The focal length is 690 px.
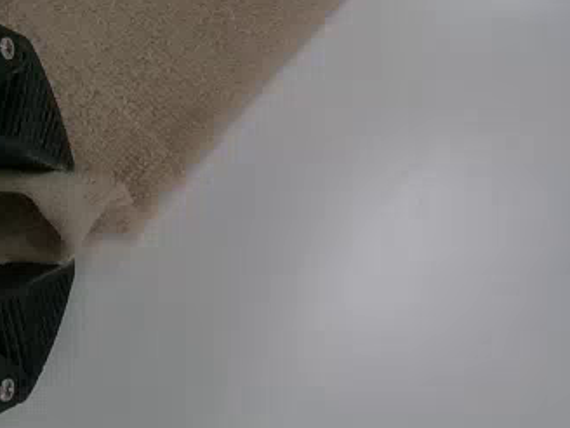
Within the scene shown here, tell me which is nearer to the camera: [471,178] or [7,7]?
[7,7]

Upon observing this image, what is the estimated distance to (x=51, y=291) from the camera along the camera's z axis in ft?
0.570

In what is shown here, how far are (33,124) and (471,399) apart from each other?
246mm

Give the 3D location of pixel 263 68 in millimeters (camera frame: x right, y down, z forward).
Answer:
(-9, -59, 279)

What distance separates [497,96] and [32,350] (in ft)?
1.018

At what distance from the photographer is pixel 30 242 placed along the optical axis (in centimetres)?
21.1

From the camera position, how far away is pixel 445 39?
370 mm

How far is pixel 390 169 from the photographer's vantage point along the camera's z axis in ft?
1.047

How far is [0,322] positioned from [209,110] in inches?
5.00

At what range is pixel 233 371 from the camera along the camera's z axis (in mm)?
243

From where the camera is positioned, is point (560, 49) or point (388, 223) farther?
point (560, 49)

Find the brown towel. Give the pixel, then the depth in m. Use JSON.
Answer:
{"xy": [185, 21], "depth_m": 0.261}

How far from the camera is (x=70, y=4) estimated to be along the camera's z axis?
0.235m

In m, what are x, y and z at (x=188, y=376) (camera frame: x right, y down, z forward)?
(-0.032, 0.055, 0.232)

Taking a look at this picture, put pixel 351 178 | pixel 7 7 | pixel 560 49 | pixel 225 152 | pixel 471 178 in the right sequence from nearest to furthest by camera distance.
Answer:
pixel 7 7 → pixel 225 152 → pixel 351 178 → pixel 471 178 → pixel 560 49

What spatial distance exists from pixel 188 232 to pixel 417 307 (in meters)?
0.124

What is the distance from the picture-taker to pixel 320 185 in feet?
0.946

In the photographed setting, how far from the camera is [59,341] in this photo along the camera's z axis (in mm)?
207
